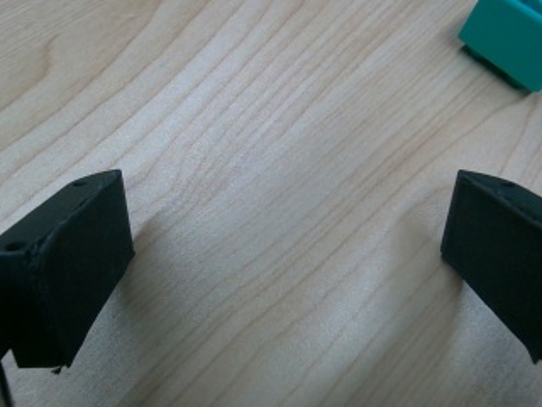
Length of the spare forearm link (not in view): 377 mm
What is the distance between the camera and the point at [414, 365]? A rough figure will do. 0.09 meters.
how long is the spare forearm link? 377 mm
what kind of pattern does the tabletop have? It has a wood grain pattern of wavy lines.
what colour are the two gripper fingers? Both gripper fingers are black.
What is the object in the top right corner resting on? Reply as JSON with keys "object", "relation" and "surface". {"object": "teal block", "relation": "on", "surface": "table"}
